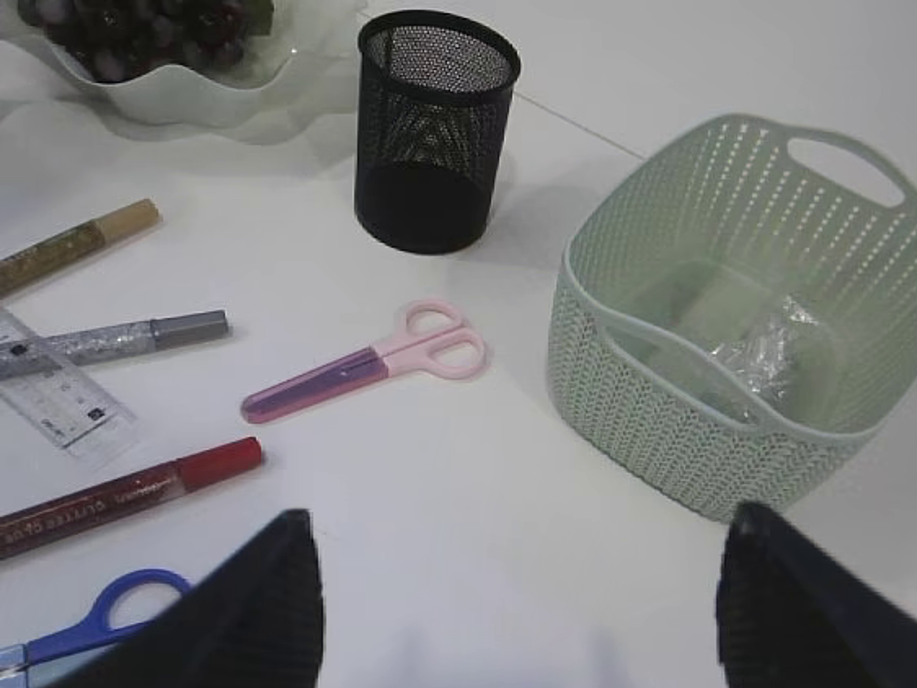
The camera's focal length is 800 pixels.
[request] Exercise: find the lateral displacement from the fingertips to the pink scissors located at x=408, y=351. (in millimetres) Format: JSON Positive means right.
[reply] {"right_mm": -49}
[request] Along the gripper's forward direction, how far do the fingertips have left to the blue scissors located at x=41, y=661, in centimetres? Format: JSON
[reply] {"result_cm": 10.9}
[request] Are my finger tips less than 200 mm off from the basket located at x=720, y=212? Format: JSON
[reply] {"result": false}
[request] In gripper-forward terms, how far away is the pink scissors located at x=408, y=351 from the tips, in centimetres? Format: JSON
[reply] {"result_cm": 26.7}
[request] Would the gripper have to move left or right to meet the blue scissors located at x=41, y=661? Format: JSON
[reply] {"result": "left"}
